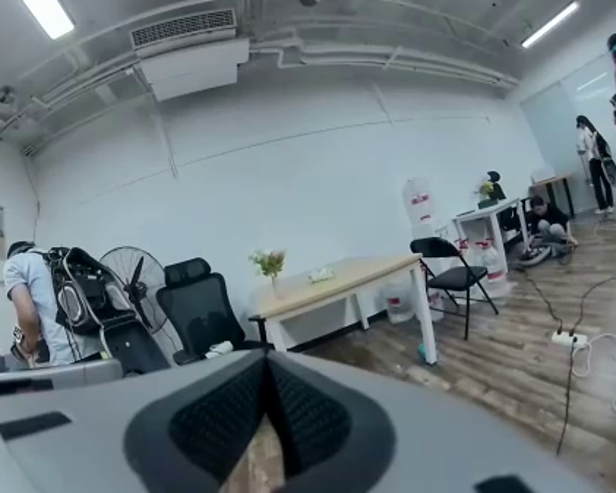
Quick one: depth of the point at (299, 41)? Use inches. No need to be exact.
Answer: Measured from the camera, the point at (299, 41) is 64 inches away.
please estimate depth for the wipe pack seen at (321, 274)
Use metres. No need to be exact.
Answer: The camera sees the wipe pack seen at (321, 274) at a depth of 1.40 metres.
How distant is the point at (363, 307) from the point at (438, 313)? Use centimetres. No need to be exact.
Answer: The real-world distance between the point at (438, 313) and the point at (363, 307) is approximately 69 centimetres.
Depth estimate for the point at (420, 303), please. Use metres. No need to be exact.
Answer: Looking through the camera, the point at (420, 303) is about 1.28 metres away.
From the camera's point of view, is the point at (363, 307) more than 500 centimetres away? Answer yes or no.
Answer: No.
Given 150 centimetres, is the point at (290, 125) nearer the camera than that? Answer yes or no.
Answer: No.
